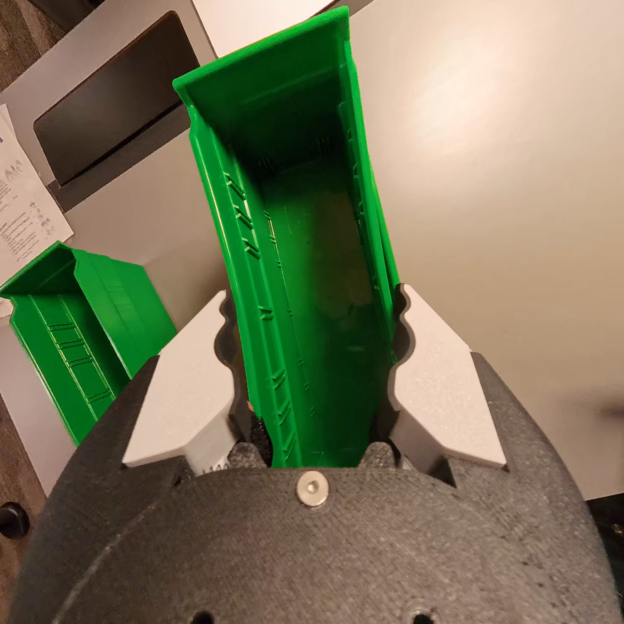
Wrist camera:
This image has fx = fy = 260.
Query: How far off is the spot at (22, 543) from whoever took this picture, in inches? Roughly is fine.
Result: Looks like 68 inches.
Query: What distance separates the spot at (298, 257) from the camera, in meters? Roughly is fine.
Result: I'd say 0.23 meters.
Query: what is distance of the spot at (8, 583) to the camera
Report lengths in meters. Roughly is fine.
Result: Depth: 1.79 meters.
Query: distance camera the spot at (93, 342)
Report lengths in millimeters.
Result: 330 millimeters, roughly.
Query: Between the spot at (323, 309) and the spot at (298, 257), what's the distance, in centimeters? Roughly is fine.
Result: Close to 5 centimeters.
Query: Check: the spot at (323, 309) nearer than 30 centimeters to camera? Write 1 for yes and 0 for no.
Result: 1
